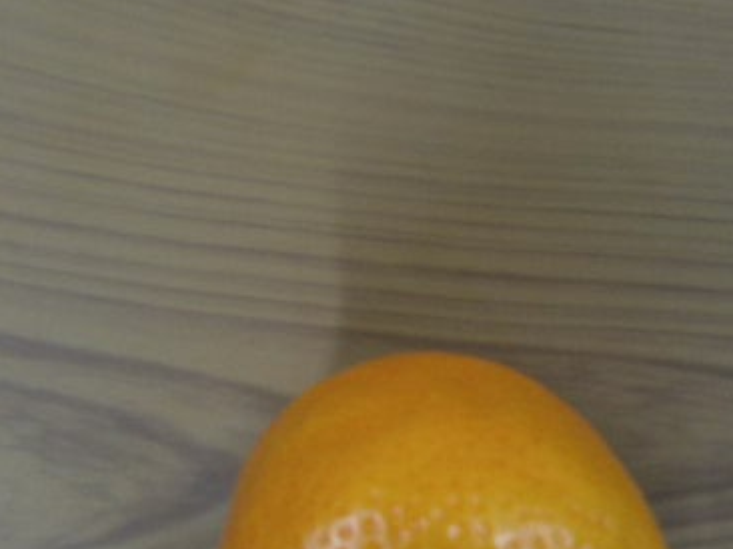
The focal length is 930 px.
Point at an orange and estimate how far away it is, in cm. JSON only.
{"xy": [427, 489], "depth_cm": 11.5}
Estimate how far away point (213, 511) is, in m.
0.168
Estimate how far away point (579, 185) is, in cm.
16.8
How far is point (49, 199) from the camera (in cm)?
16.7
